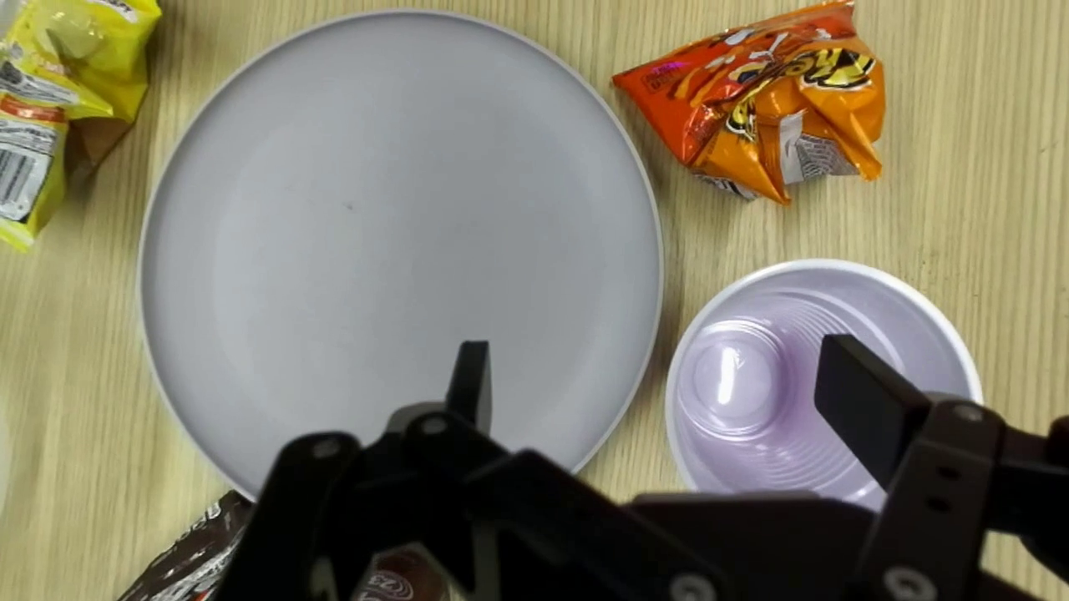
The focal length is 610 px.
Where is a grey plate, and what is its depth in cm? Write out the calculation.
Pixel: (402, 209)
Opposite edges: (138, 268), (659, 226)
Span in the image = sqrt((659 - 138)^2 + (268 - 226)^2) = 523 px
Physical span: about 26.5 cm
Depth = focal length * physical span / span in the image = 610 * 26.5 / 523 = 30.9 cm
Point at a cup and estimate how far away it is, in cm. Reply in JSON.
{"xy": [736, 376], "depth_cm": 29.6}
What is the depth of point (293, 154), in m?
0.322
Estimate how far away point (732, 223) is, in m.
0.306
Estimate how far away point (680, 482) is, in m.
0.300
